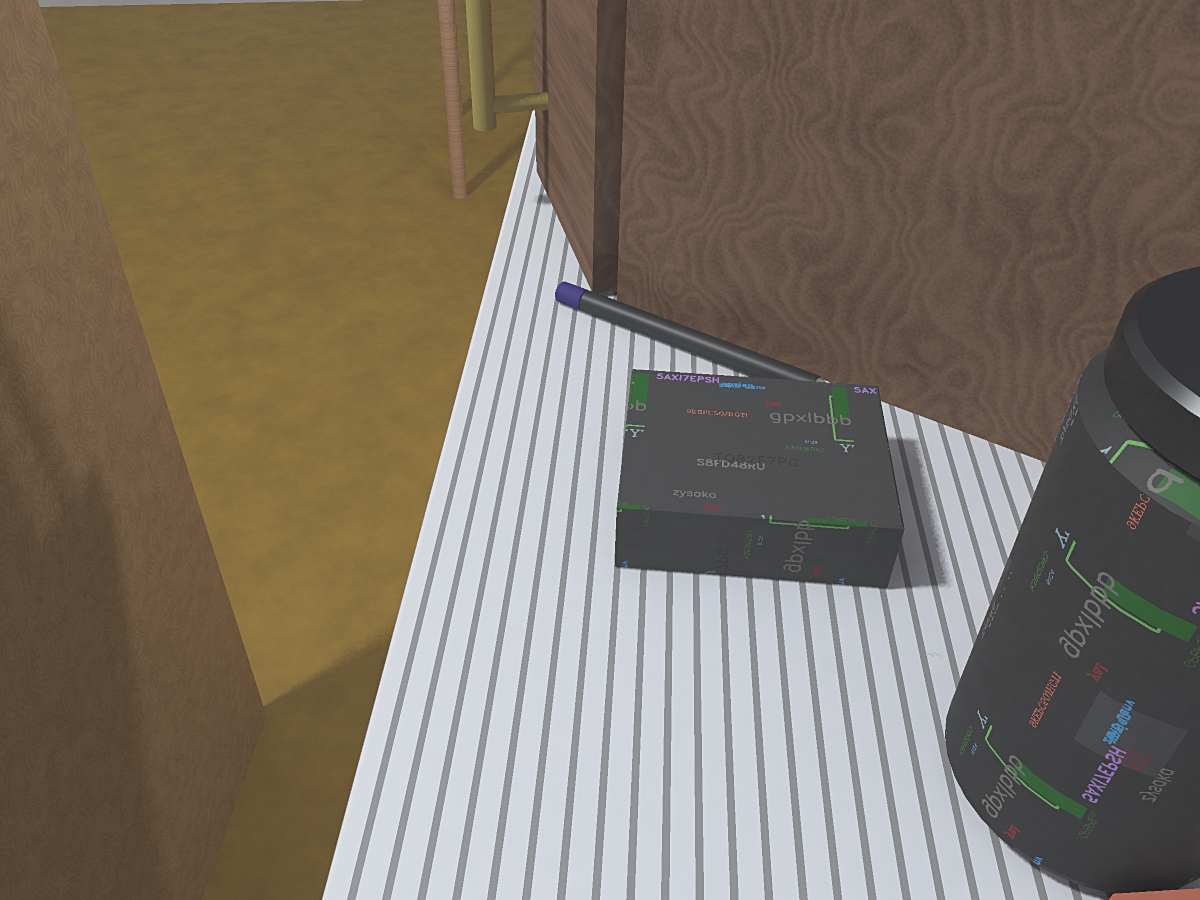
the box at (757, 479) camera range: 335 millimeters
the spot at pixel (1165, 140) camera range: 306 millimeters
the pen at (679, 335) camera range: 430 millimeters
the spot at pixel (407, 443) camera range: 1518 millimeters
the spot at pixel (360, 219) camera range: 2010 millimeters
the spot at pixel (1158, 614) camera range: 203 millimeters
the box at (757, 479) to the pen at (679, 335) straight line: 112 millimeters
